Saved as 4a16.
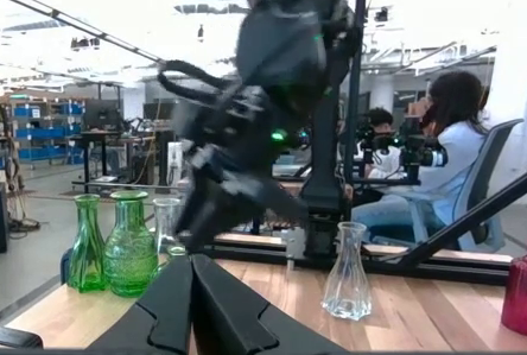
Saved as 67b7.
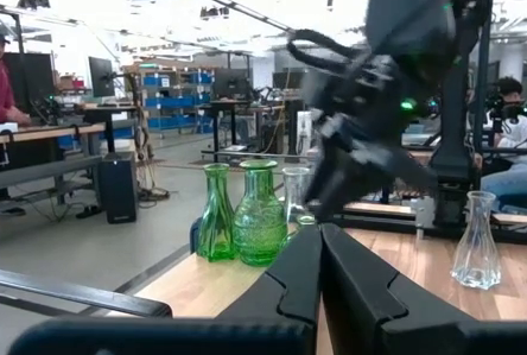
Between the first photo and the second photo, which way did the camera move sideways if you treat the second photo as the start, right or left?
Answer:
Right.
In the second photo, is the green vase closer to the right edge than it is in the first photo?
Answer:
Yes.
